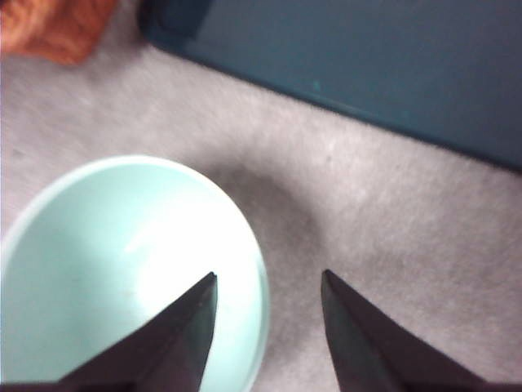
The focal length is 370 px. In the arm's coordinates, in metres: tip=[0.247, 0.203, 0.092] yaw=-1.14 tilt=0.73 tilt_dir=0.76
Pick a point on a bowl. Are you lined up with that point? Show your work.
Bowl: at (127, 230)
Going straight down, the gripper lands at: (304, 293)
Gap right in the image ≈ -0.093 m
Gap up in the image ≈ 0.032 m
Image right, in the arm's axes = (cos(yaw), sin(yaw)) = (cos(-1.14), sin(-1.14)) = (0.418, -0.909)
Image up, in the arm's axes = (-sin(yaw), cos(yaw)) = (0.909, 0.418)
Move = gap right × image right + gap up × image up = -0.093 × (0.418, -0.909) + 0.032 × (0.909, 0.418) = (-0.010, 0.098) m
Target = tip + move = (0.247, 0.203) + (-0.010, 0.098) = (0.237, 0.301) m
Distance to move = √((-0.010)² + 0.098²) = 0.099 m
Lined up (within 0.02 m)? 0.099 ≥ 0.02, so no
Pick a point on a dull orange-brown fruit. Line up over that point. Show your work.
Dull orange-brown fruit: at (59, 30)
Going straight down, the gripper lands at: (304, 293)
Gap right in the image ≈ -0.123 m
Gap up in the image ≈ 0.137 m
Image right, in the arm's axes = (cos(yaw), sin(yaw)) = (cos(-1.14), sin(-1.14)) = (0.418, -0.909)
Image up, in the arm's axes = (-sin(yaw), cos(yaw)) = (0.909, 0.418)
Move = gap right × image right + gap up × image up = -0.123 × (0.418, -0.909) + 0.137 × (0.909, 0.418) = (0.073, 0.169) m
Target = tip + move = (0.247, 0.203) + (0.073, 0.169) = (0.320, 0.372) m
Distance to move = √(0.073² + 0.169²) = 0.184 m
Lined up before moving (within 0.02 m)? 0.184 ≥ 0.02, so no
